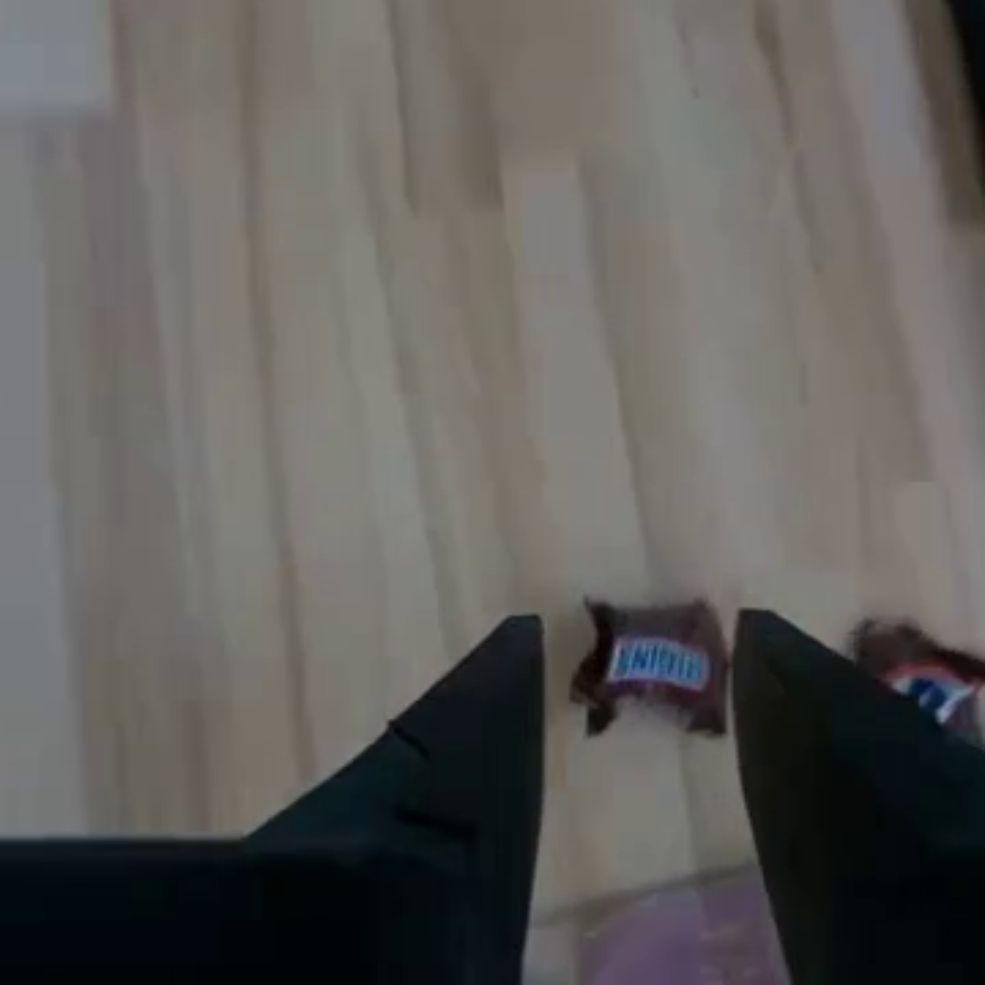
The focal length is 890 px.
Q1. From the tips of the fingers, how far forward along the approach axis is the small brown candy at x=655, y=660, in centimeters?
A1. Looks like 8.9 centimeters.

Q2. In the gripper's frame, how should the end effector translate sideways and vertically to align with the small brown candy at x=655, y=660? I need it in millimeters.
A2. Go 18 millimeters to the right and 55 millimeters down.

